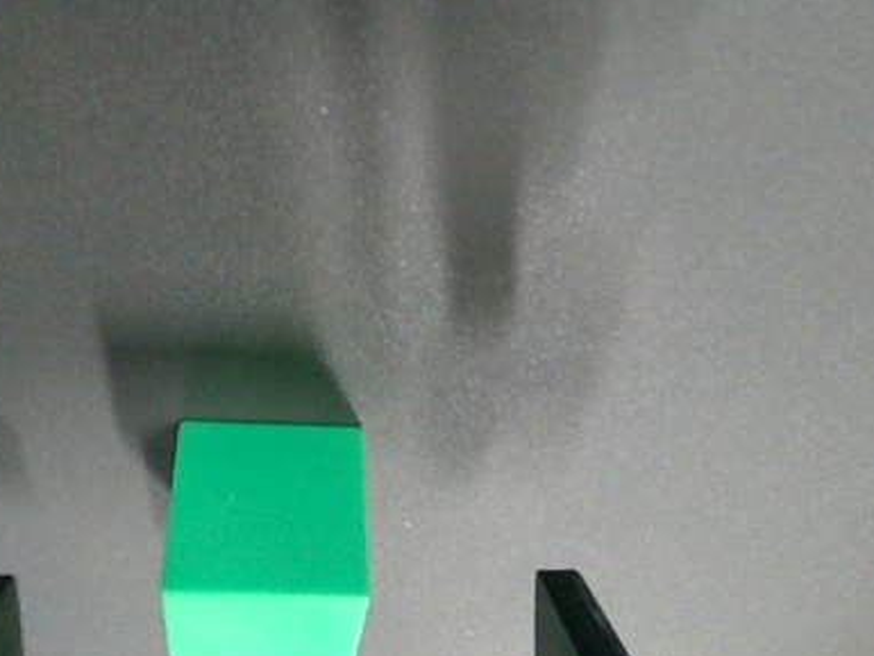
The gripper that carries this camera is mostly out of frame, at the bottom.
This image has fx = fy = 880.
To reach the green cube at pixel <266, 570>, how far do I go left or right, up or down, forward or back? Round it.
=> 0.00 m to the left, 0.02 m up, 0.02 m back
